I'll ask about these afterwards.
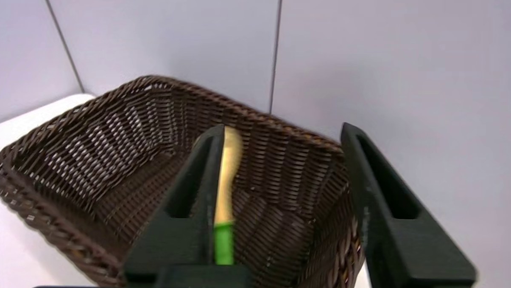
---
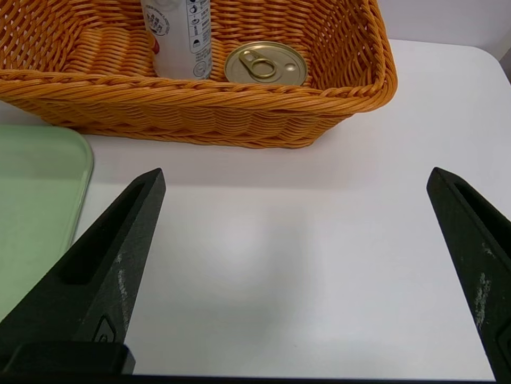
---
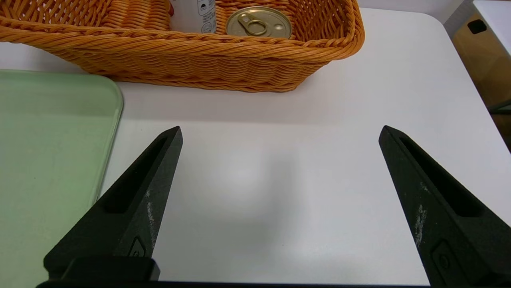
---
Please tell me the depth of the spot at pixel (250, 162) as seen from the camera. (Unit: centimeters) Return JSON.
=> {"answer_cm": 25.1}
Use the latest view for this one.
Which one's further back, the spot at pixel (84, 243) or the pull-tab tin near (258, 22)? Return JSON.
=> {"answer": "pull-tab tin near (258, 22)"}
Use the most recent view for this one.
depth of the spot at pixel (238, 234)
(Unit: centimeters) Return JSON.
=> {"answer_cm": 21.5}
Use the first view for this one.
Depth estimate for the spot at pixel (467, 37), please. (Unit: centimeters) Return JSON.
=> {"answer_cm": 18.5}
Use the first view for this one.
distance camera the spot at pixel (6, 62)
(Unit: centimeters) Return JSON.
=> {"answer_cm": 44.8}
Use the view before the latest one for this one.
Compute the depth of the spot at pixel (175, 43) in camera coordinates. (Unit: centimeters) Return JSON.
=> {"answer_cm": 26.5}
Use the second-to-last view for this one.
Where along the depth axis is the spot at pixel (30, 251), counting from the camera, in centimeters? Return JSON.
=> {"answer_cm": 24.0}
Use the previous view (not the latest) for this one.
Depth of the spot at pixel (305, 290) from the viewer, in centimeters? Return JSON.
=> {"answer_cm": 24.2}
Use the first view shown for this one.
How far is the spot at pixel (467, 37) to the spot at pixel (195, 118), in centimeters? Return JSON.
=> {"answer_cm": 30.0}
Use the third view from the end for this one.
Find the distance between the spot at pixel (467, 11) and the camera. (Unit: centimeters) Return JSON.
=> {"answer_cm": 17.9}
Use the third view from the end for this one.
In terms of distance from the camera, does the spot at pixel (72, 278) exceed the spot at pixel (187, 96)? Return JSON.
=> {"answer": false}
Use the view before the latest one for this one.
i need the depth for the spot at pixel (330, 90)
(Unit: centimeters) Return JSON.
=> {"answer_cm": 21.7}
